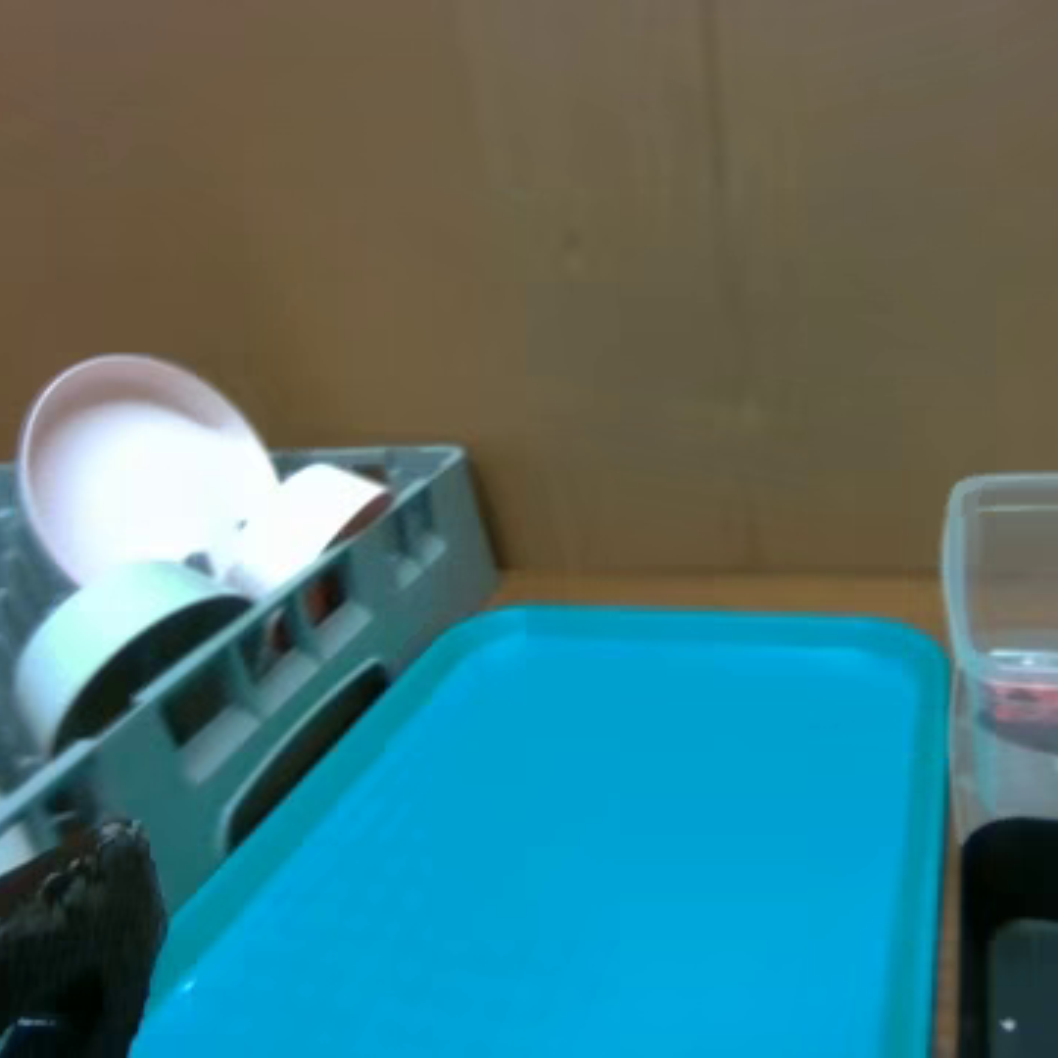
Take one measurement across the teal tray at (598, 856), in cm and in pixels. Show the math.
Actual span ≈ 30.9 cm
Opposite edges: (254, 833), (941, 833)
Span in pixels = 941 - 254 = 687 px
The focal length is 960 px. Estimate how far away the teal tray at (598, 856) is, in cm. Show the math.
Depth = focal length · actual span / span in pixels = 960 · 30.9 / 687 = 43.2 cm
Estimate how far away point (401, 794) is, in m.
0.478
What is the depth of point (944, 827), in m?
0.395
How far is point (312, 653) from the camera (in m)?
0.506
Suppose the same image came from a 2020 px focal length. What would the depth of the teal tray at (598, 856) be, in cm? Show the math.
Depth = focal length · actual span / span in pixels = 2020 · 30.9 / 687 = 90.9 cm
